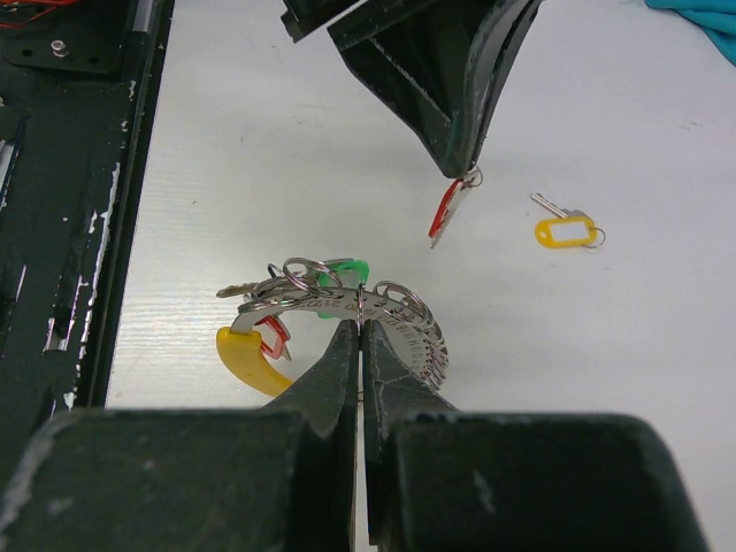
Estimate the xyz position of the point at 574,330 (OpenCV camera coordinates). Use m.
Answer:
(0.140, 0.036, 0.303)

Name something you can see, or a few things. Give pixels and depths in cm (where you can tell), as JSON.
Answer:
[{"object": "long yellow tag", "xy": [247, 359], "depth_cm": 18.7}, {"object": "silvery ribbed keyring", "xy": [397, 314]}, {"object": "red tag", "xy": [275, 337]}, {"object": "green-tagged key", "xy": [345, 274]}]

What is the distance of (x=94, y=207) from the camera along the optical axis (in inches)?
10.75

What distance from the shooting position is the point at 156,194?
28.6cm

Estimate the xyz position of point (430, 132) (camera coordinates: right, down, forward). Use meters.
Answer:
(0.027, -0.062, 0.192)

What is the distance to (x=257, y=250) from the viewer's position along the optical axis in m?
0.284

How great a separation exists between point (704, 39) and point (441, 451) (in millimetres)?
594

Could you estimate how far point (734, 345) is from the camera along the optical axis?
0.322m

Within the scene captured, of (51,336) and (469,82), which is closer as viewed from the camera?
(469,82)

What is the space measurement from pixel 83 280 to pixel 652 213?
40.6cm

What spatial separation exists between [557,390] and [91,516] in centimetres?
29.6

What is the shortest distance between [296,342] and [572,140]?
27.8 cm

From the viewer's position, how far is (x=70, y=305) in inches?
9.85

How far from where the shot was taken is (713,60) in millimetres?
443

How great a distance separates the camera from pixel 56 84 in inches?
11.71

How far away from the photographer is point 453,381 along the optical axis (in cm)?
27.5

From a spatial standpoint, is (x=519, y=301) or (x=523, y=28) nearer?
(x=523, y=28)

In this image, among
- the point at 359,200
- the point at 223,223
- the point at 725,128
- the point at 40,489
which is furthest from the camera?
the point at 725,128
